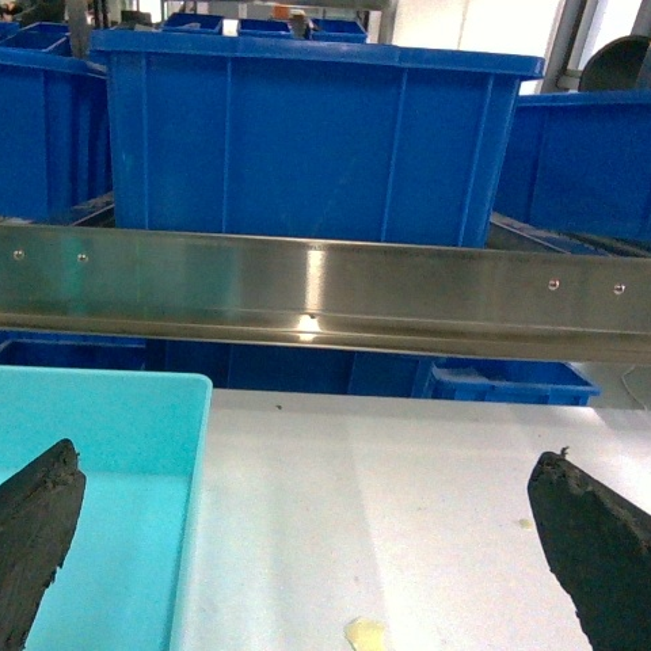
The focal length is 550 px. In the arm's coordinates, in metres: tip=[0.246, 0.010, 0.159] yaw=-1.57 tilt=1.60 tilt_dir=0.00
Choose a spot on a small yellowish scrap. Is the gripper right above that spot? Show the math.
Small yellowish scrap: pixel (366, 632)
Where the gripper would land: below the picture
Error right in the picture ≈ 0.071 m
Error up in the picture ≈ 0.140 m
Picture right, in the arm's axes = (cos(yaw), sin(yaw)) = (cos(-1.57), sin(-1.57)) = (0.001, -1.000)
Picture up, in the arm's axes = (-sin(yaw), cos(yaw)) = (1.000, 0.001)
Move = error right × picture right + error up × picture up = 0.071 × (0.001, -1.000) + 0.140 × (1.000, 0.001) = (0.140, -0.071) m
Goal = tip + move = (0.246, 0.010) + (0.140, -0.071) = (0.386, -0.061) m
Length of the move = √(0.140² + (-0.071)²) = 0.157 m
Lined up (within 0.02 m)? 0.157 ≥ 0.02, so no
